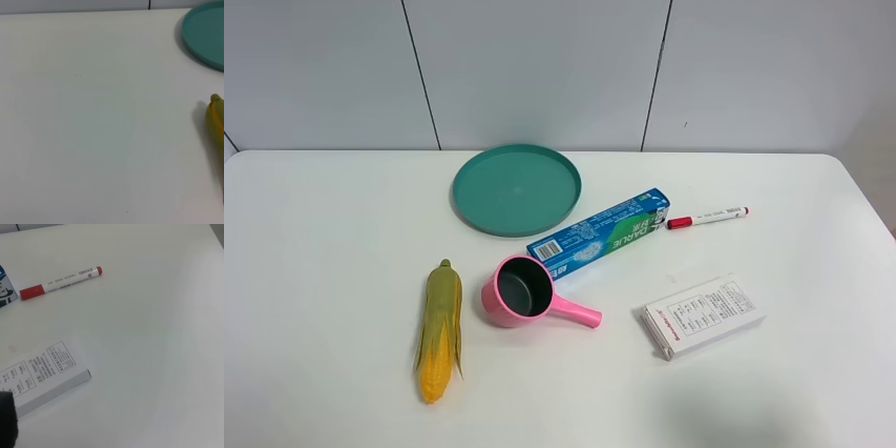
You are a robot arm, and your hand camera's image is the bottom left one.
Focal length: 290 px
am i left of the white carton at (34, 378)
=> no
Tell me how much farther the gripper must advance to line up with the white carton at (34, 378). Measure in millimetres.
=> 246 mm
